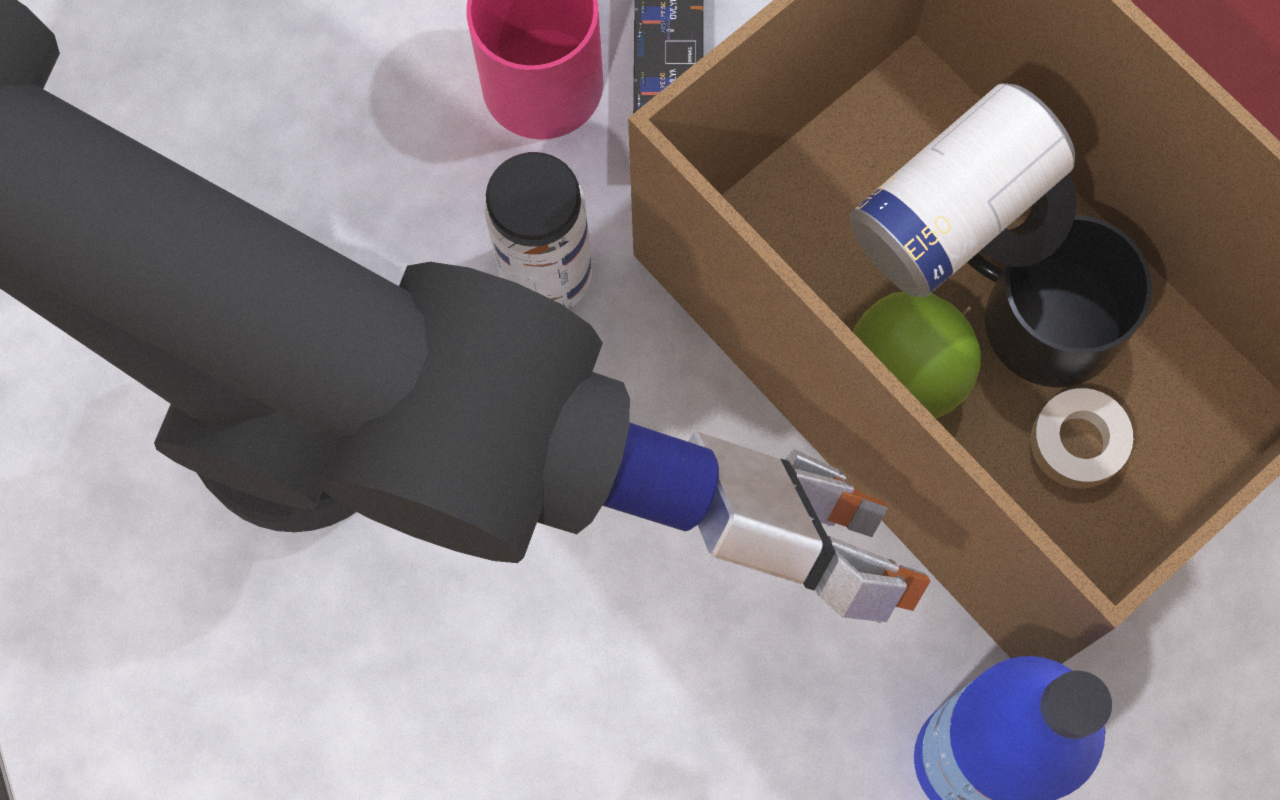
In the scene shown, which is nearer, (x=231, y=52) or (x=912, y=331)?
(x=912, y=331)

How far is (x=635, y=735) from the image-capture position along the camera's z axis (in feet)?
3.83

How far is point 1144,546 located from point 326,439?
1.702 ft

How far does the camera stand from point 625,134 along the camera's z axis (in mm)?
1278

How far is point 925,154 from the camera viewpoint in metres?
1.07

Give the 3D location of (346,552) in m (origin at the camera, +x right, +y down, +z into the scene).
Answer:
(-0.188, 0.098, 1.201)

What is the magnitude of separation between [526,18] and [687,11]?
111 millimetres

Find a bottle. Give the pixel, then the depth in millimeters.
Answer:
(1015, 734), 938 millimeters

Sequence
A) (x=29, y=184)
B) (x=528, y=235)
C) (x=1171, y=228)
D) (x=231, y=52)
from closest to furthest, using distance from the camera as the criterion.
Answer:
(x=29, y=184), (x=528, y=235), (x=1171, y=228), (x=231, y=52)

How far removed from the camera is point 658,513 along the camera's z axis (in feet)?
3.01

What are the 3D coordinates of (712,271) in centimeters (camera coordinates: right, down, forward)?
(4.3, -7.7, 112.0)

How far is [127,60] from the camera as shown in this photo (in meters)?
1.30

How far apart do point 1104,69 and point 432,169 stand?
44.7 cm

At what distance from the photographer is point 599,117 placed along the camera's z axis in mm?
1282

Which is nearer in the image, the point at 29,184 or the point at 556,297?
the point at 29,184

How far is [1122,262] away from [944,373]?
14.8cm

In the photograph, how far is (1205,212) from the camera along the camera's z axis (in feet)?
3.73

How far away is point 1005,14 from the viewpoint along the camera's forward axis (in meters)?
1.17
